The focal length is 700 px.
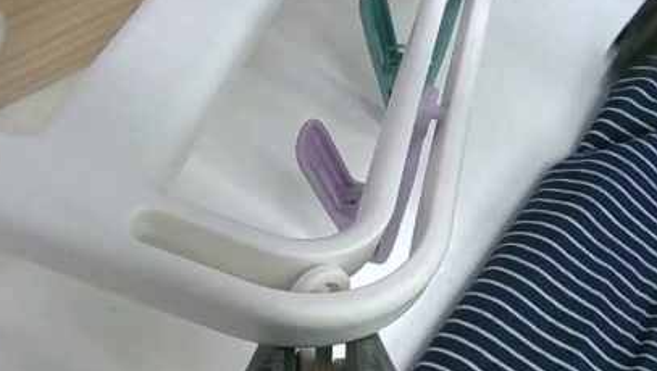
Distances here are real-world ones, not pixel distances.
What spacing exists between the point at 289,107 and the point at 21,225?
0.167 metres

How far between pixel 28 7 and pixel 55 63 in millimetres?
33

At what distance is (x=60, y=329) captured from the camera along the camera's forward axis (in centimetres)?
21.7

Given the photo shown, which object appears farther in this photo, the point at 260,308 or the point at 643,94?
the point at 643,94

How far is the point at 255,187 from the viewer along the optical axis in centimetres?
25.6

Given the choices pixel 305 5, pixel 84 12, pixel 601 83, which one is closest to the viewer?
pixel 84 12

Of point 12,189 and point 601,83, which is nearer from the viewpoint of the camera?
point 12,189

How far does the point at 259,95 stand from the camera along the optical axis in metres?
0.274

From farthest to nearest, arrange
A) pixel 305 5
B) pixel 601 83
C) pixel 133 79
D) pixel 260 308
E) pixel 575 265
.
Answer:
1. pixel 601 83
2. pixel 305 5
3. pixel 575 265
4. pixel 133 79
5. pixel 260 308

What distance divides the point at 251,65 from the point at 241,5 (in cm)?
11.7

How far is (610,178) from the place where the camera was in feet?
0.903

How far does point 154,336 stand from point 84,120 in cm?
11.1

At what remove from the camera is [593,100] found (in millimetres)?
318

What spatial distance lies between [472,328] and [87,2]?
0.167m

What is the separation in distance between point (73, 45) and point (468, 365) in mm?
174

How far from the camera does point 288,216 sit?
0.254 meters

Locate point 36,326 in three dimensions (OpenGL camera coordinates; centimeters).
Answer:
(-9.1, -4.4, -21.6)

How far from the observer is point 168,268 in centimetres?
11.7

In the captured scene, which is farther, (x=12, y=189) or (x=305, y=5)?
(x=305, y=5)

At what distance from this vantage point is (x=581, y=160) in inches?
11.18

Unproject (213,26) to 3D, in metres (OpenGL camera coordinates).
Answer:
(-0.025, 0.035, -0.158)

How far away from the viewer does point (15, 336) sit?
213mm

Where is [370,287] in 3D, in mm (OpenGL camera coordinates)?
(7, -18, -124)
